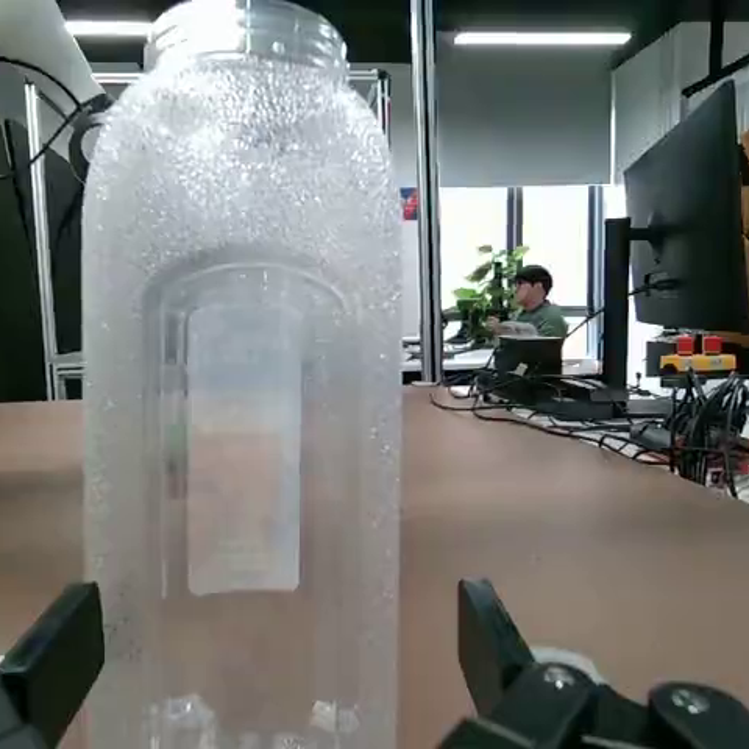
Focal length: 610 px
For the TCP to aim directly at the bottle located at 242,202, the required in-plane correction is 0.9 centimetres left and 9.6 centimetres up.
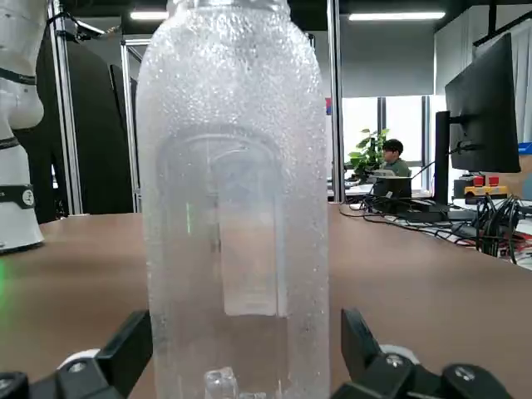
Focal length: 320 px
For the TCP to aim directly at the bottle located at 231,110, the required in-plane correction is 0.5 centimetres left and 9.3 centimetres up.
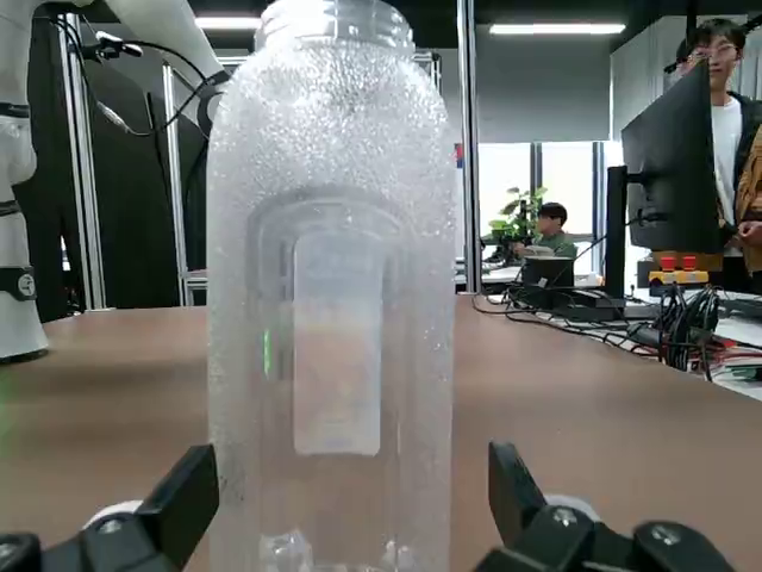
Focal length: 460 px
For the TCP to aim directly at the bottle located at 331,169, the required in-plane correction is 0.7 centimetres left and 9.1 centimetres up.
